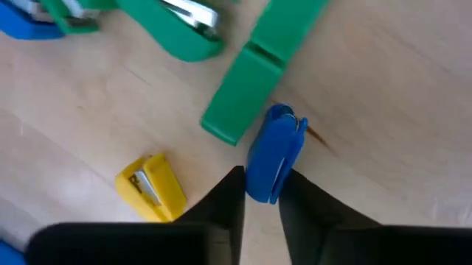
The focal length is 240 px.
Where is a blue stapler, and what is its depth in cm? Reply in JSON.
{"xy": [20, 26], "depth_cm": 9.8}
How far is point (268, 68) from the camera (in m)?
0.085
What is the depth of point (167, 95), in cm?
10.9
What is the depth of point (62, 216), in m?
0.173
